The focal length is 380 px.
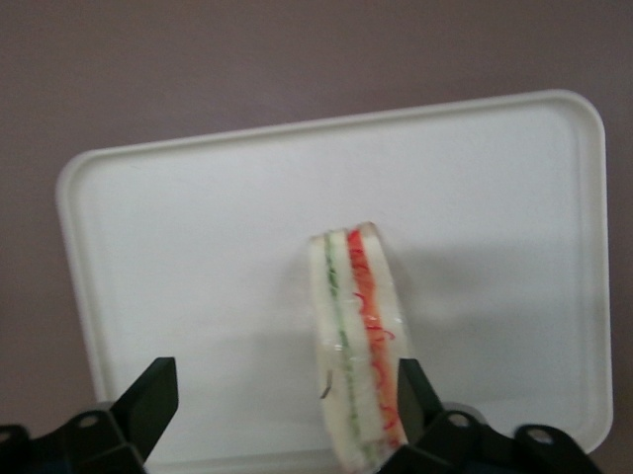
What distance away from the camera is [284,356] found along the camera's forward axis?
0.957ft

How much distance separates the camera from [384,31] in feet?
0.865

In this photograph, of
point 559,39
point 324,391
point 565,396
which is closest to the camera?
point 324,391

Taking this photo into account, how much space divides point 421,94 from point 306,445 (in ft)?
0.912

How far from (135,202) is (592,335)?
350 millimetres

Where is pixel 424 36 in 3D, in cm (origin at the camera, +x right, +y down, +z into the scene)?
(7.3, -14.2, 26.3)

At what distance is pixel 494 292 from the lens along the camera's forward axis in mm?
280

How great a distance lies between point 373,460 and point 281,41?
0.891ft

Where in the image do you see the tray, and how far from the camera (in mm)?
(198, 248), 284 mm

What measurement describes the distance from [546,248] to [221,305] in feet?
0.794

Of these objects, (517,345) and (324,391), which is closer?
(324,391)

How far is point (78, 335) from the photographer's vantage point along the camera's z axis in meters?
0.299

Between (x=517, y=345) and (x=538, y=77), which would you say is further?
(x=517, y=345)

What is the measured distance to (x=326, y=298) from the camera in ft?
0.827

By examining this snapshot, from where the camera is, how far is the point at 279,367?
293 millimetres

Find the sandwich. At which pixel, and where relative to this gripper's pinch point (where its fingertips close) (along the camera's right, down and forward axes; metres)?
[356,335], offset (0.035, 0.004, 0.069)

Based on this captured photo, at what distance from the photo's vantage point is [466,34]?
0.262 metres

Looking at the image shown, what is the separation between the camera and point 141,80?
0.899ft

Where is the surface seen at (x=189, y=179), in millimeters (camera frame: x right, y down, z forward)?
(-94, -46, 278)
